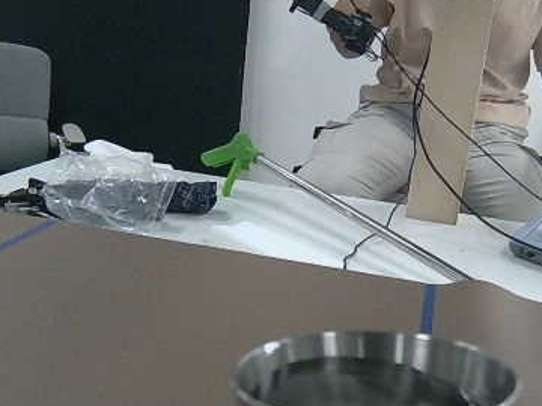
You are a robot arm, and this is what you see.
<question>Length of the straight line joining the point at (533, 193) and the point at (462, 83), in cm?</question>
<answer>approx. 36.1 cm</answer>
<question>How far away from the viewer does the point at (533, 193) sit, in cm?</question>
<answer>approx. 142.2 cm</answer>
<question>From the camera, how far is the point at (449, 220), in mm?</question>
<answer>approx. 1244 mm</answer>
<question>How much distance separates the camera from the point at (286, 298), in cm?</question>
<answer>approx. 60.9 cm</answer>
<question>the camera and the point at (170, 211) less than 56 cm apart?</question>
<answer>nope</answer>
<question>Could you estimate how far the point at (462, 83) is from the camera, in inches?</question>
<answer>approx. 47.1 in</answer>
